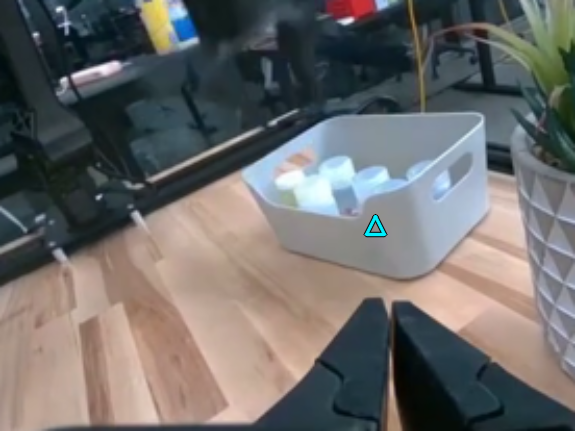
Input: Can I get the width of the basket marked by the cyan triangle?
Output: Around 20.2 cm across.
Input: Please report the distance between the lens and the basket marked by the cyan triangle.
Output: 35.6 cm.
